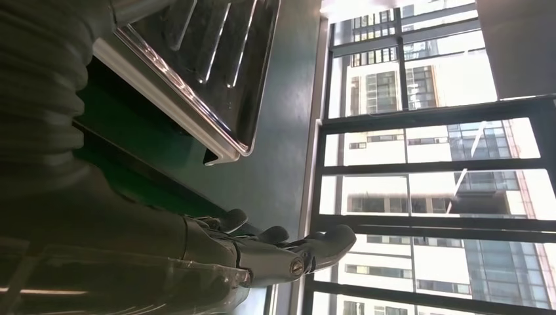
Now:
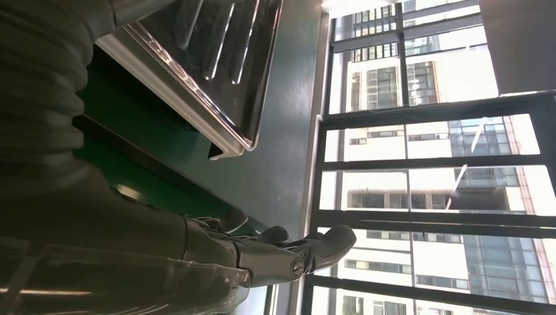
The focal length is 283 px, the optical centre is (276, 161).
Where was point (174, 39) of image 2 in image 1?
[165, 40]
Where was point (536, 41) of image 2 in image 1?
[534, 45]
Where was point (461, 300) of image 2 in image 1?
[463, 306]
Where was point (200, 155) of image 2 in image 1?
[195, 162]
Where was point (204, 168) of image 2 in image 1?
[199, 175]
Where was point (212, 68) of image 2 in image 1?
[205, 71]
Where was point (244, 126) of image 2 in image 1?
[239, 131]
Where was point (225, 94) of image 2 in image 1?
[219, 97]
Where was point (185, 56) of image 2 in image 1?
[177, 57]
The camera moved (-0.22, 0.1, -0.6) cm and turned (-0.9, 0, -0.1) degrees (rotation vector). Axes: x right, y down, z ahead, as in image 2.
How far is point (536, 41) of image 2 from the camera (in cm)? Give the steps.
Match in image 1: (534, 45)
Lens distortion: small
With the camera's turn undone = (534, 45) rotated by (0.9, 0, 0.1) degrees = (536, 40)
Disparity in y = 40 - 41 = -1 px, too small to triangulate
Depth by eye ≈ 180.0 cm
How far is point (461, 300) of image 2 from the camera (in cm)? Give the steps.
Match in image 1: (463, 306)
Lens distortion: small
With the camera's turn undone = (463, 306) rotated by (0.9, 0, 0.1) degrees = (461, 301)
Disparity in y = 301 - 300 = 1 px, too small to triangulate
Depth by eye ≈ 202.7 cm
